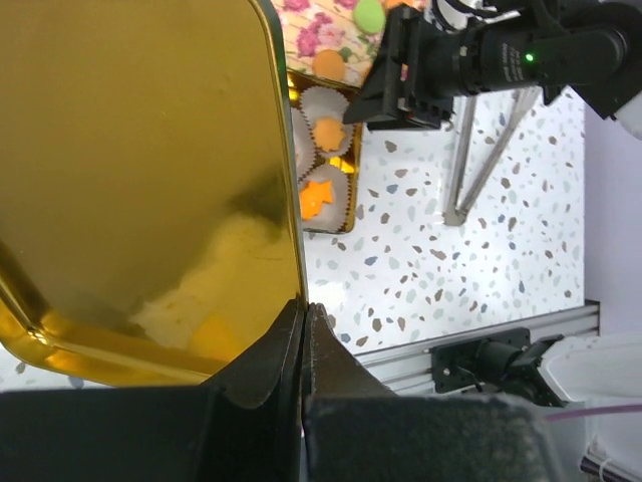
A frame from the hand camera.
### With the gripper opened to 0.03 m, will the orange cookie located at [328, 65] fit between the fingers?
Nope

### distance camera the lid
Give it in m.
0.16 m

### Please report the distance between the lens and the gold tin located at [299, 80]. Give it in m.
0.46 m

